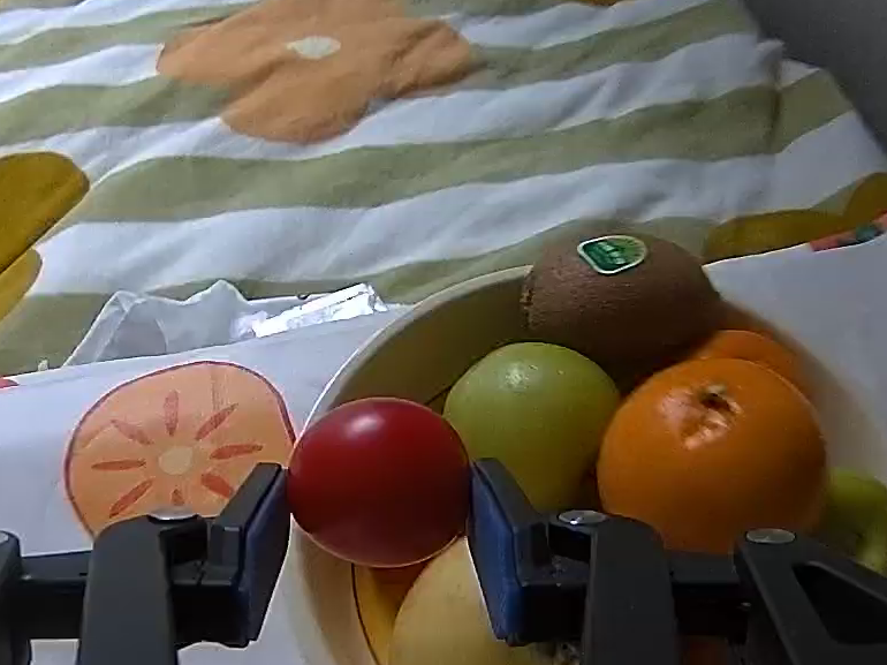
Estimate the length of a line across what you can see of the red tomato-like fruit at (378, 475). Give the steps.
Real span: about 3.0 cm
Edges: (378, 399), (378, 568)
Span in pixels = 568 - 399 = 169 px
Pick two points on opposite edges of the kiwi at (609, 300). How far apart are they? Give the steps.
Real span: about 6.2 cm
Edges: (531, 268), (706, 340)
Span in pixels = sqrt((706 - 531)^2 + (340 - 268)^2) = 189 px
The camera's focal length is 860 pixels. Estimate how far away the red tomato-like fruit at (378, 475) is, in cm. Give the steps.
Distance = focal length * real span / span in pixels = 860 * 3.0 / 169 = 15.3 cm
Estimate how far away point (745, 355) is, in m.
0.250
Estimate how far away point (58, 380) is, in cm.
31.3
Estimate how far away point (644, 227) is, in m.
0.612
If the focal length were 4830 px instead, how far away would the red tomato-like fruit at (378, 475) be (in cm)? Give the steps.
Distance = focal length * real span / span in pixels = 4830 * 3.0 / 169 = 85.7 cm
